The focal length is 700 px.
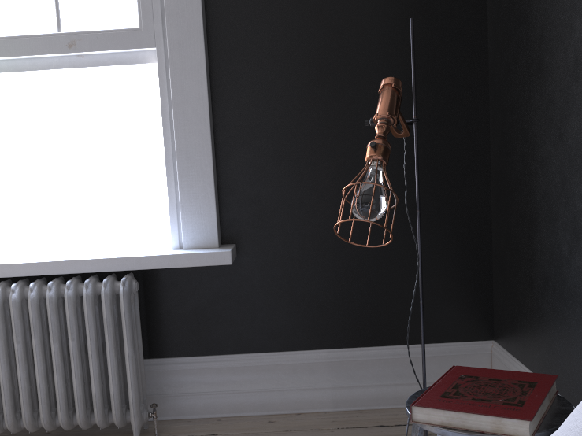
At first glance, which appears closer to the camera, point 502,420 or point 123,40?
point 502,420

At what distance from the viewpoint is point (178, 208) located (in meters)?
3.50

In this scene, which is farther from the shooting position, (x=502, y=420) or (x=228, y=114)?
(x=228, y=114)

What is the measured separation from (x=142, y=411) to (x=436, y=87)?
85.3 inches

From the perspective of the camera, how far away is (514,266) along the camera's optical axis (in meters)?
3.27

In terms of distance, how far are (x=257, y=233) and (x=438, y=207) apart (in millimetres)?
937

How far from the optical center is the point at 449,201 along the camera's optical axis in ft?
11.8

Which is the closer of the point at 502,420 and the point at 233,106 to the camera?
the point at 502,420

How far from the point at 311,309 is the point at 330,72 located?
1.21m

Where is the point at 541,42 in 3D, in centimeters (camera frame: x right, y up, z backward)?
(99, 69, -283)

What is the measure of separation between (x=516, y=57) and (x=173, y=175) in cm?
168

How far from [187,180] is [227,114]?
1.33 feet

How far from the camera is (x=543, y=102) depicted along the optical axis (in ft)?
9.27

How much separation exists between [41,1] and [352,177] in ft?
5.74

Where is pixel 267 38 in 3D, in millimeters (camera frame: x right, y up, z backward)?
(-119, 894, -3532)

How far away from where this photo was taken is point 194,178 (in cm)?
344

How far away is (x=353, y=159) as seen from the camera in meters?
3.58

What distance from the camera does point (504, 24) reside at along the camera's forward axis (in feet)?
10.8

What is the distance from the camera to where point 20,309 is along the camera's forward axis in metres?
3.26

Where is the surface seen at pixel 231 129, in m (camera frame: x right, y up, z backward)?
(-0.30, 0.45, -3.56)

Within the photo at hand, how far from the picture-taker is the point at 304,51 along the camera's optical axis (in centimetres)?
354
